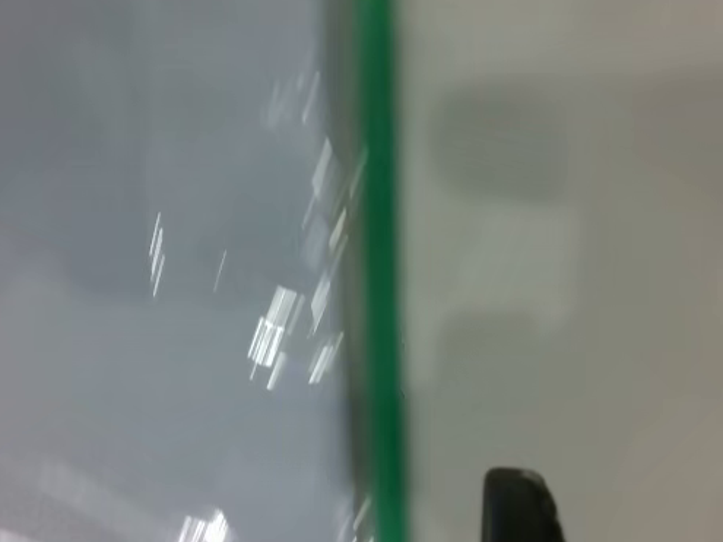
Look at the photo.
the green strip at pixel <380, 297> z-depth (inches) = 9.3
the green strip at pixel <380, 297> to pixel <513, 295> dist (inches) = 1.4
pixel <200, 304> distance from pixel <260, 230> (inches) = 1.0
